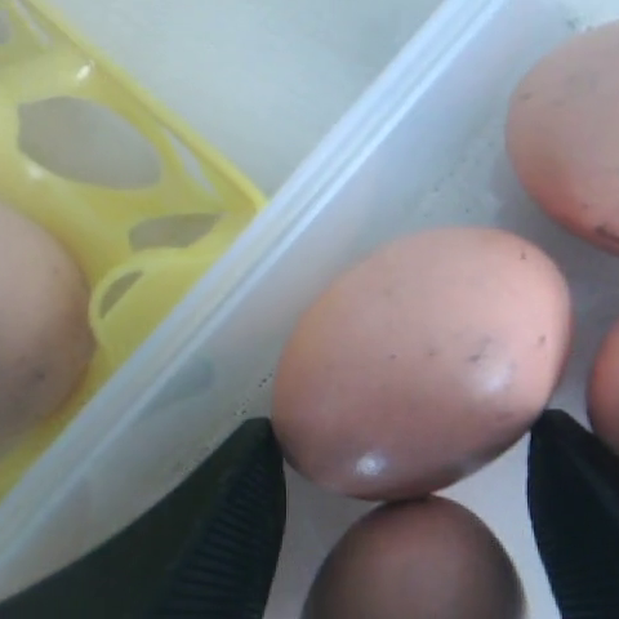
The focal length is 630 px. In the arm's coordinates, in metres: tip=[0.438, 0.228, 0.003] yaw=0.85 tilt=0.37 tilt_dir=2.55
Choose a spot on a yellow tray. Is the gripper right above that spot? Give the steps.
Yellow tray: pixel (194, 194)
Going straight down, the gripper lands at: (405, 462)
Offset right in the picture ≈ -0.046 m
Offset up in the picture ≈ 0.051 m
Picture right, in the arm's axes = (cos(yaw), sin(yaw)) = (cos(0.85), sin(0.85)) = (0.660, 0.751)
Picture up, in the arm's axes = (-sin(yaw), cos(yaw)) = (-0.751, 0.660)
Move = offset right × picture right + offset up × picture up = -0.046 × (0.660, 0.751) + 0.051 × (-0.751, 0.660) = (-0.069, -0.001) m
Target = tip + move = (0.438, 0.228) + (-0.069, -0.001) = (0.369, 0.227) m
Length of the move = √((-0.069)² + (-0.001)²) = 0.069 m
Lined up (within 0.02 m)? 0.069 ≥ 0.02, so no
